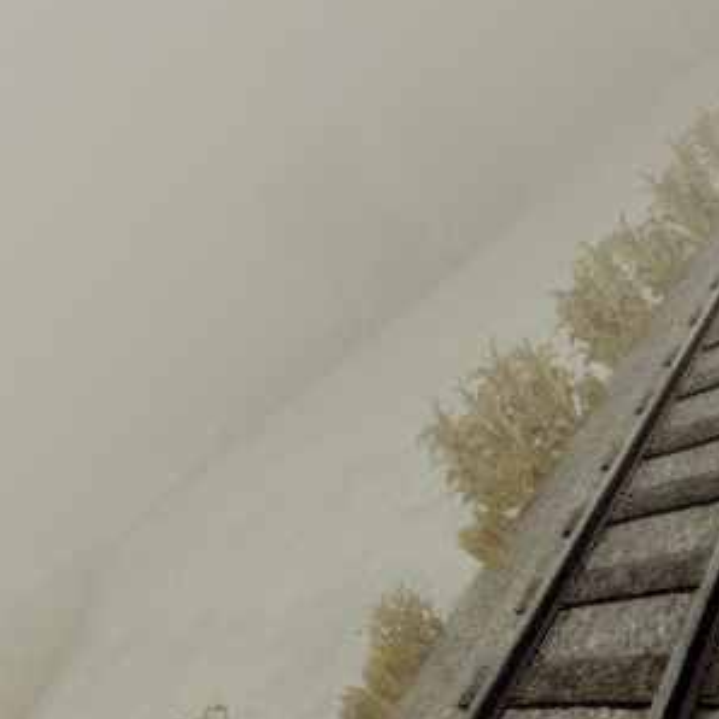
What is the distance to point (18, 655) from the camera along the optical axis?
24.6 meters

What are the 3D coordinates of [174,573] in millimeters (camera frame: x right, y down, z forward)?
(-5515, 6538, 23529)

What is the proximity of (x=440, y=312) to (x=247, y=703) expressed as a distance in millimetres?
25989

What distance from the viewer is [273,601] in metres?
14.6

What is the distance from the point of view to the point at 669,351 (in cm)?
925

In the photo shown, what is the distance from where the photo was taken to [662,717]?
156 inches

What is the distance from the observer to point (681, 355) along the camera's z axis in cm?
819

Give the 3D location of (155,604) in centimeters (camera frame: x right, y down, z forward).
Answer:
(-554, 679, 2133)

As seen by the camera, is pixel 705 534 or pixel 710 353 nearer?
pixel 705 534

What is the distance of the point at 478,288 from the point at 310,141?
74.7 feet

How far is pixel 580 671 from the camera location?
198 inches

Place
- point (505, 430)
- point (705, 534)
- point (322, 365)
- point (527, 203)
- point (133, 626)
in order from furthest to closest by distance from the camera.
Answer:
point (527, 203), point (322, 365), point (133, 626), point (505, 430), point (705, 534)

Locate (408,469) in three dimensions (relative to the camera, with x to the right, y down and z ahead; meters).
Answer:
(1.11, 2.38, 16.33)

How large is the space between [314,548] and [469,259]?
108 feet

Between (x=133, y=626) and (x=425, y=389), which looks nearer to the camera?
(x=133, y=626)

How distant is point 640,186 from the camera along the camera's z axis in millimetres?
28056

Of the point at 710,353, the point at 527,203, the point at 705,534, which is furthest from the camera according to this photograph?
the point at 527,203

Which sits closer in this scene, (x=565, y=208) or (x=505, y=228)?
(x=565, y=208)
